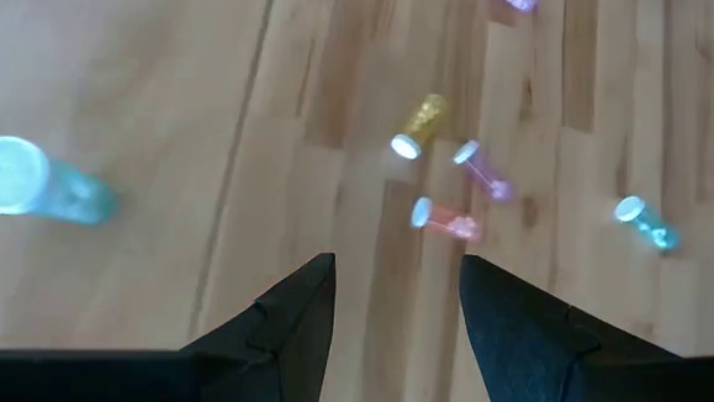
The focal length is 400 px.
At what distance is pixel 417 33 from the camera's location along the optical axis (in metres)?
0.41

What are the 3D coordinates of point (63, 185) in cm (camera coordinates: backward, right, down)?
(-15.8, -11.4, -0.6)

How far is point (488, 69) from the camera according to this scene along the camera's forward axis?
412mm

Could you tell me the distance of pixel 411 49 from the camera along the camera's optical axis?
0.40m

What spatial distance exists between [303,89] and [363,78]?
2.31 inches

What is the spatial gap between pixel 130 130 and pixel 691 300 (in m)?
0.53

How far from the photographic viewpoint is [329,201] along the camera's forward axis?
365 millimetres

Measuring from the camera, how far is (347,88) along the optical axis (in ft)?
1.26

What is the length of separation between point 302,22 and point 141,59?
21.1 centimetres

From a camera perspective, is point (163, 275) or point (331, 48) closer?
point (163, 275)

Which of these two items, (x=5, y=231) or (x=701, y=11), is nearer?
(x=5, y=231)

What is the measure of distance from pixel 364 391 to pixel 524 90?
1.107 ft

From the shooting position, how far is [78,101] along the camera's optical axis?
0.666 ft

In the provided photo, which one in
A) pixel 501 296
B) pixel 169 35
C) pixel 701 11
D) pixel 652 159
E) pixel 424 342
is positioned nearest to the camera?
pixel 501 296

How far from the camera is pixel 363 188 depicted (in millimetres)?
372

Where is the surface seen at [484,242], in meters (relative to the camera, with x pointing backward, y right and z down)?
(-0.384, 0.123, 0.040)

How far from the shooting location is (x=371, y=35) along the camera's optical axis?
0.40m

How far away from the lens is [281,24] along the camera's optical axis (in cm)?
38.4

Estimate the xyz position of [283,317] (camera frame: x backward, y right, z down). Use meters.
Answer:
(-0.069, -0.013, 0.020)

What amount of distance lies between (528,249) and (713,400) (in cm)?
38.0

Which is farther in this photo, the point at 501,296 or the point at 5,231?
the point at 5,231

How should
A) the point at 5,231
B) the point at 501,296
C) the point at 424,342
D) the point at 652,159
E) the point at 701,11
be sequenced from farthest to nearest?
the point at 701,11, the point at 652,159, the point at 424,342, the point at 5,231, the point at 501,296

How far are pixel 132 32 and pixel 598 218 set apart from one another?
0.43 m
